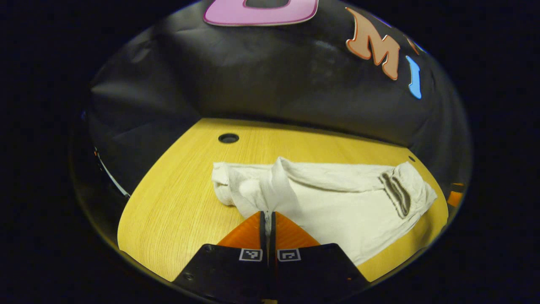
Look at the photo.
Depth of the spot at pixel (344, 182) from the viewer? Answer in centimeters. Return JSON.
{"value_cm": 21.2}
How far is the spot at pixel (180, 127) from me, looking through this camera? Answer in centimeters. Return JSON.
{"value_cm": 33.5}
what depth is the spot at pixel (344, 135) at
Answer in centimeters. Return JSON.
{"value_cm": 42.4}
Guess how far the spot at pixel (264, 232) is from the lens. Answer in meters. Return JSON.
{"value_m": 0.096}
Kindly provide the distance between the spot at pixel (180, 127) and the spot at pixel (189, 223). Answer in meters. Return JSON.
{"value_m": 0.327}
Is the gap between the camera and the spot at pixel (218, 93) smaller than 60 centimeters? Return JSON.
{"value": true}
